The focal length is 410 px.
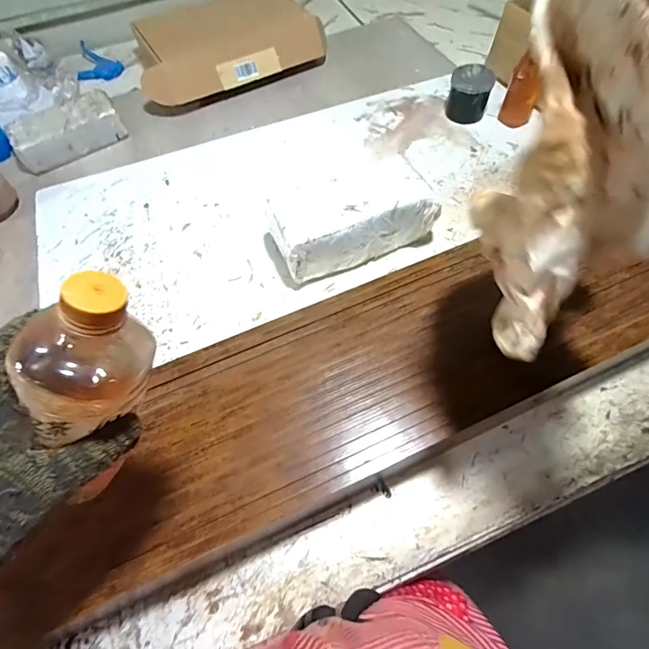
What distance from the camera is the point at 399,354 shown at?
47.0cm

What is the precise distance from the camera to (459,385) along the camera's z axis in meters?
0.452

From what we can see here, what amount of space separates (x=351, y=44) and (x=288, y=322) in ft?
2.963

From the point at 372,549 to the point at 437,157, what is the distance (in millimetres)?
672

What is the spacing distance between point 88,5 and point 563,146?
1332 mm

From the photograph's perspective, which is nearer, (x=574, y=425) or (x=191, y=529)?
(x=191, y=529)

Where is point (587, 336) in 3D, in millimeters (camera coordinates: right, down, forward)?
(304, 14, 467)

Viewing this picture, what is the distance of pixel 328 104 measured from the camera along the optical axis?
91.2 centimetres

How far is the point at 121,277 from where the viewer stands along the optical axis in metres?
0.666

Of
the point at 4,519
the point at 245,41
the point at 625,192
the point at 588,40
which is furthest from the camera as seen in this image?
the point at 245,41

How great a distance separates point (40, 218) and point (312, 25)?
0.711 meters

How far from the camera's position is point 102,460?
0.240 meters

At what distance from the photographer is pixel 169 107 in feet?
2.953

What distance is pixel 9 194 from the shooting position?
74.2 cm

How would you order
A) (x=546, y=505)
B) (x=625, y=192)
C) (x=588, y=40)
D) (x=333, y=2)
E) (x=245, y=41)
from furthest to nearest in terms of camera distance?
(x=333, y=2) > (x=245, y=41) > (x=546, y=505) > (x=625, y=192) > (x=588, y=40)

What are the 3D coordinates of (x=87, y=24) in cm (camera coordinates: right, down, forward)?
(-59.9, -76.1, 102.7)

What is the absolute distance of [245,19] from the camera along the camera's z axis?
86.9 cm

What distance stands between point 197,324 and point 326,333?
22.9 cm

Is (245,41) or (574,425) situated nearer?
(574,425)

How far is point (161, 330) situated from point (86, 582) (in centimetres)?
33.0

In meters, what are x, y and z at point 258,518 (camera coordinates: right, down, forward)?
(-0.063, 0.185, 0.385)

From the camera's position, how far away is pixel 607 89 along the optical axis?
0.200 m

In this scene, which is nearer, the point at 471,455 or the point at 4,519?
the point at 4,519
